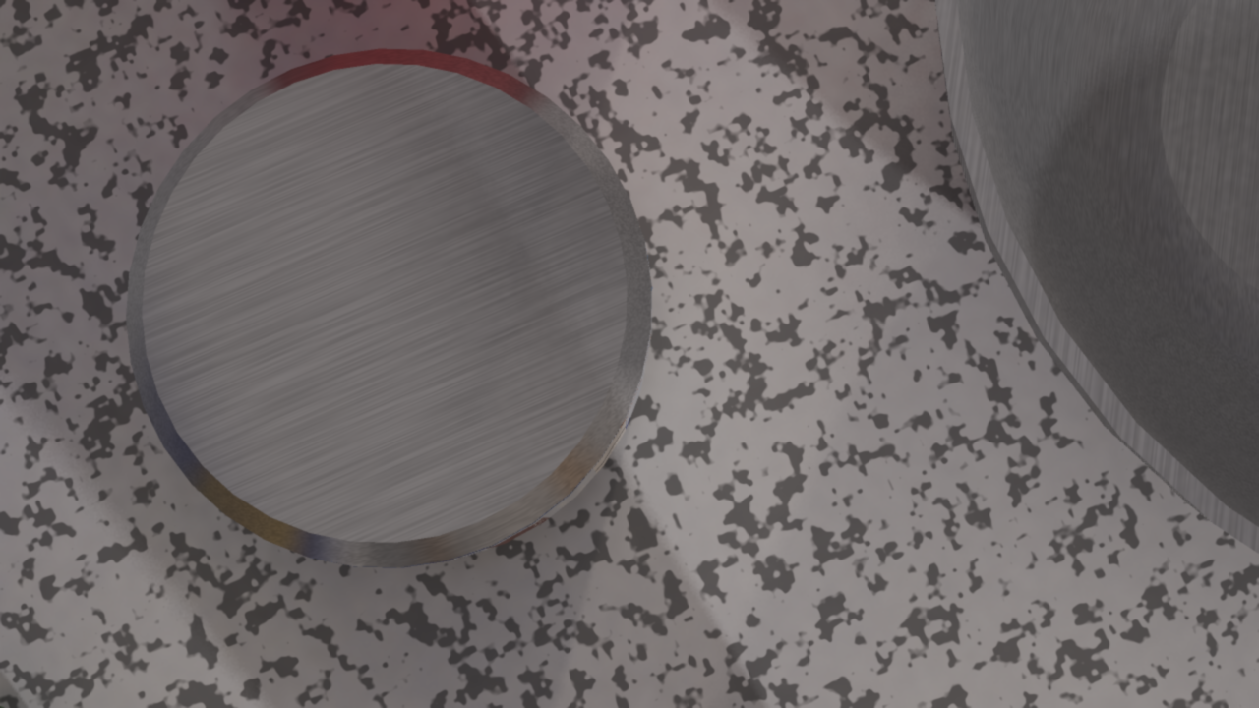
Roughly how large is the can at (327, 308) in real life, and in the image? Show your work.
Physical size ≈ 8.4 cm
Edges: (127, 308), (651, 308)
Apparent size = 651 − 127 = 524 px
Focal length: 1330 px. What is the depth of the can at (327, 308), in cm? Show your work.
Depth = focal length × physical size ÷ apparent size = 1330 × 8.4 ÷ 524 = 21.3 cm
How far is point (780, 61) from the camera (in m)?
0.252
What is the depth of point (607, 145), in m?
0.250
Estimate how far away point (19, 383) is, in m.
0.244
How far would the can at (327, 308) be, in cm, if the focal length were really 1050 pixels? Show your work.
Depth = focal length × physical size ÷ apparent size = 1050 × 8.4 ÷ 524 = 16.8 cm
